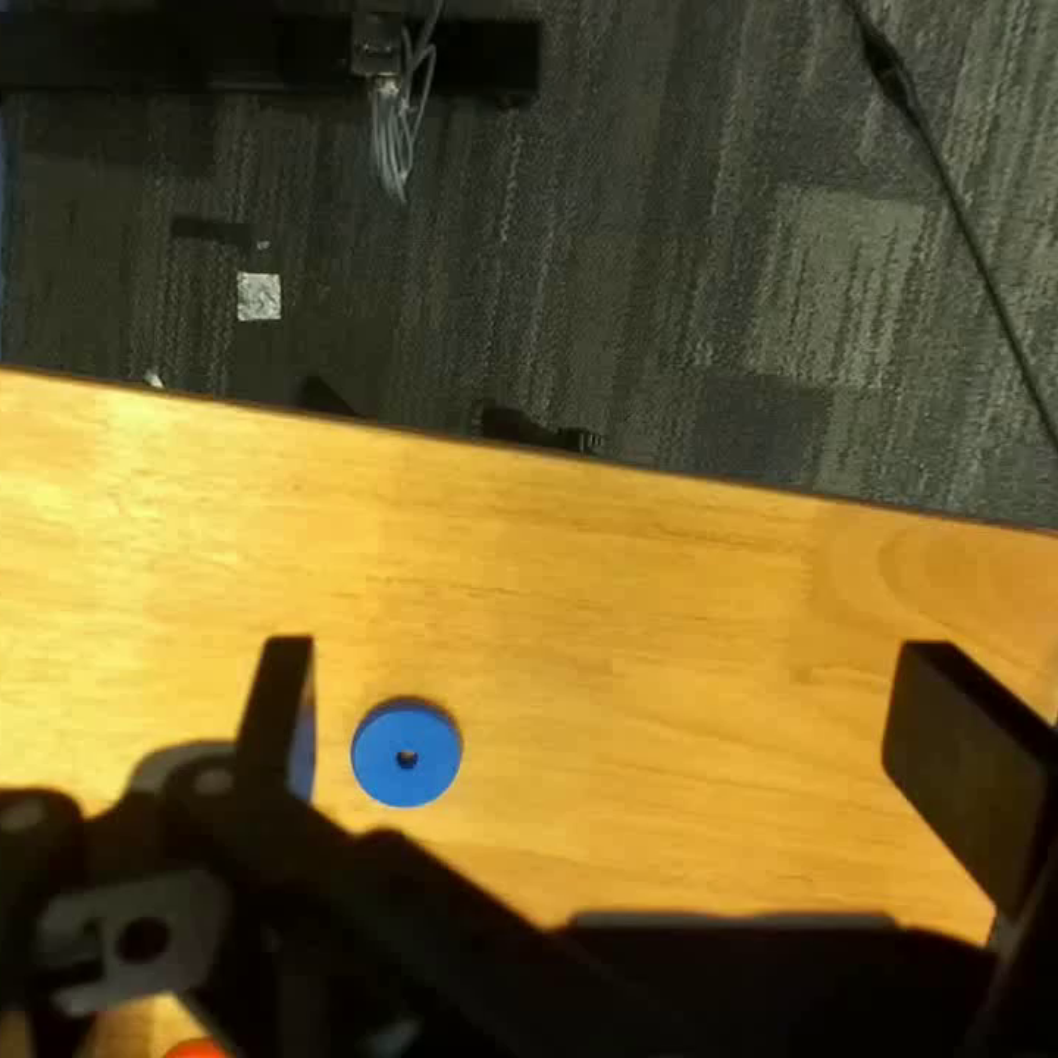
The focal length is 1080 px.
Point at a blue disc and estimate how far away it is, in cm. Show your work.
Pixel: (404, 751)
Opposite edges: (351, 753), (460, 753)
Size in the image = 460 - 351 = 109 px
Real size: about 3.7 cm
Depth = focal length * real size / size in the image = 1080 * 3.7 / 109 = 36.7 cm
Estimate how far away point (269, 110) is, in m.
1.151
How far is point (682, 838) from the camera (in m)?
0.393
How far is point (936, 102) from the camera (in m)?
1.191
